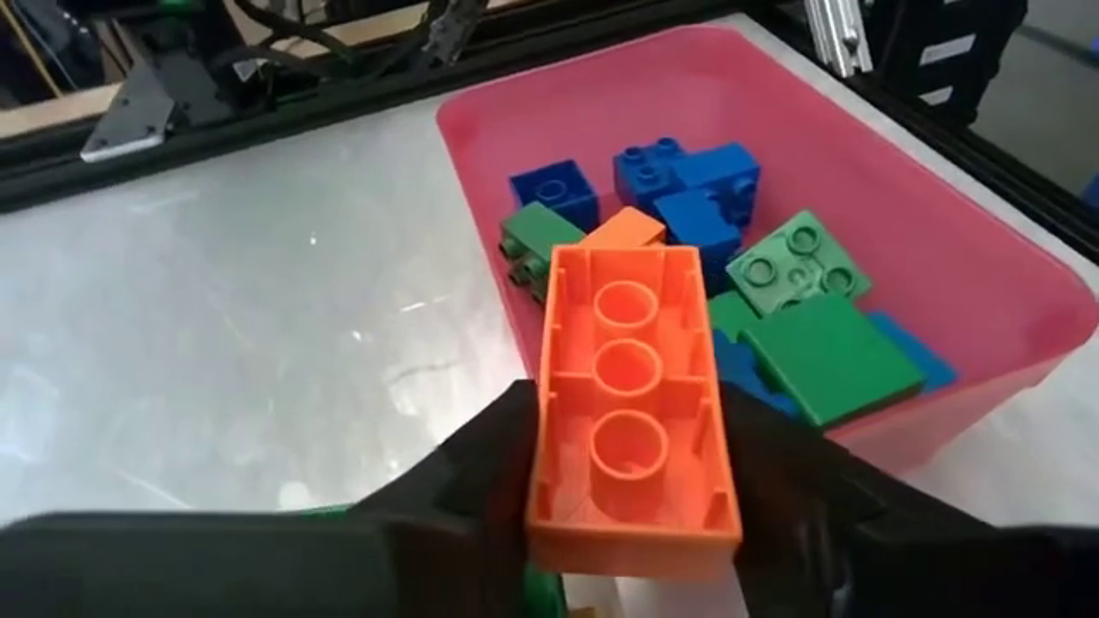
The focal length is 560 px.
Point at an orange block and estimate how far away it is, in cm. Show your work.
Position in the image: (627, 407)
Endpoints: (538, 386), (720, 399)
Size in pixels = sqrt((720 - 538)**2 + (399 - 386)**2) = 182 px
Physical size ~ 3.1 cm
Depth = focal length * physical size / size in pixels = 560 * 3.1 / 182 = 9.5 cm
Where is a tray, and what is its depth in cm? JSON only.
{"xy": [962, 258], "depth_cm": 15.2}
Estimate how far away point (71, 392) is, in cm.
24.1
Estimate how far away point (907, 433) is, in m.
0.13
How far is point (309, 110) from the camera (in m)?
0.35
